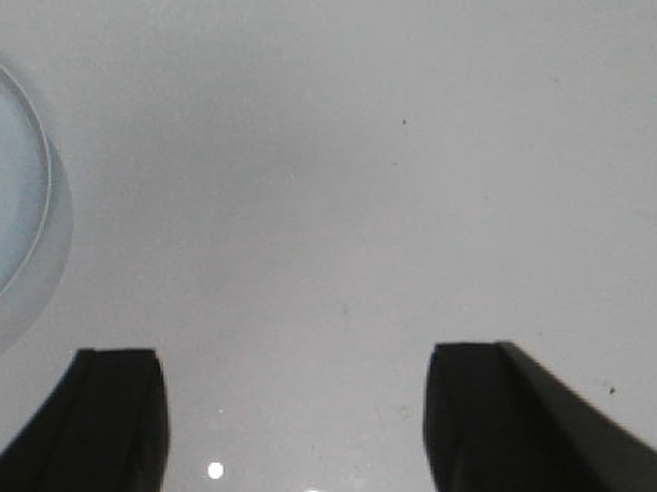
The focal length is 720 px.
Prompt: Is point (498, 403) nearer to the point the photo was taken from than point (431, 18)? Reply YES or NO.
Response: YES

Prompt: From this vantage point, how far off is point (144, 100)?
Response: 417mm

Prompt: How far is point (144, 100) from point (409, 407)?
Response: 231mm

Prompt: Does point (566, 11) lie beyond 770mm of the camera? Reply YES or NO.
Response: NO

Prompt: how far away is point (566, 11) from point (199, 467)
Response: 340mm

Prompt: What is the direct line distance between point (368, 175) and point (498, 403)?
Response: 327mm

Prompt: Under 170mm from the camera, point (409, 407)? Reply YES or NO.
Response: NO

